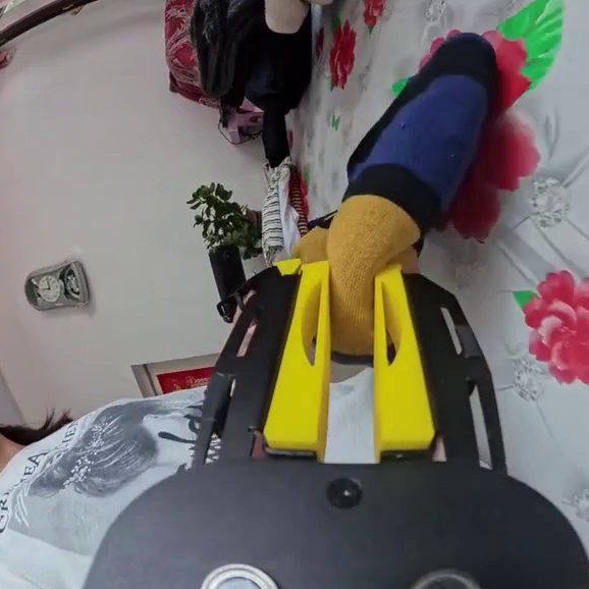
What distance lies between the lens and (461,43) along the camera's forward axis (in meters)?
0.135

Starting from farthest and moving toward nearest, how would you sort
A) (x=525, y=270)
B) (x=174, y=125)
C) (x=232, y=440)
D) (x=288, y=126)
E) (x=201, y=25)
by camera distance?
(x=174, y=125) > (x=288, y=126) > (x=201, y=25) > (x=525, y=270) > (x=232, y=440)

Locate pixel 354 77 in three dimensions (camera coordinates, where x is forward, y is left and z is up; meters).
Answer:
(0.402, -0.095, 0.375)

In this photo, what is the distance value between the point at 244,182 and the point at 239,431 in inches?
72.48

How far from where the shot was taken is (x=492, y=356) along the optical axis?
0.685 ft

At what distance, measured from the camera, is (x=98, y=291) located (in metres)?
1.699

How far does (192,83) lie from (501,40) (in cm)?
170.1

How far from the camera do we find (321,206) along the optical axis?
74.6 centimetres

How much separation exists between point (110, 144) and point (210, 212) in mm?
973

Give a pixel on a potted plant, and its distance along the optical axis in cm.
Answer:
(223,226), 136.2 cm

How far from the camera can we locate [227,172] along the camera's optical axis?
5.558 feet

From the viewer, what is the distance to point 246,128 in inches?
56.03

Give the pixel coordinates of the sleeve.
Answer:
(426, 139)

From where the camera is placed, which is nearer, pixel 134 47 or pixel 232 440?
pixel 232 440

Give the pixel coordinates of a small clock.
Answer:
(53,285)

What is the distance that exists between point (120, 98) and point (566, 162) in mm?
2191

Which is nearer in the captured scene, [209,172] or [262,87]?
[262,87]

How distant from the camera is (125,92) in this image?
1.409 metres

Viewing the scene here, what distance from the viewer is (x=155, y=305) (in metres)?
1.827

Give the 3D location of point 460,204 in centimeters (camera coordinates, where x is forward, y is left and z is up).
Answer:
(22.4, -15.0, 8.1)
